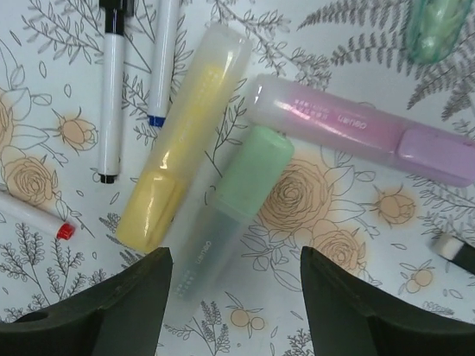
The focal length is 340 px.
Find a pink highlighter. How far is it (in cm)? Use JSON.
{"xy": [358, 130], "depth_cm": 16.2}
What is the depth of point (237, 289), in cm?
19.4
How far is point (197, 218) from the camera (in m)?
0.184
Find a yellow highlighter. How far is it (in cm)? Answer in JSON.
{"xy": [181, 147], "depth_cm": 16.4}
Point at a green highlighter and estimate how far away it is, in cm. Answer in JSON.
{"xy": [237, 199], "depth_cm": 16.6}
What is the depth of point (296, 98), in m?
0.165
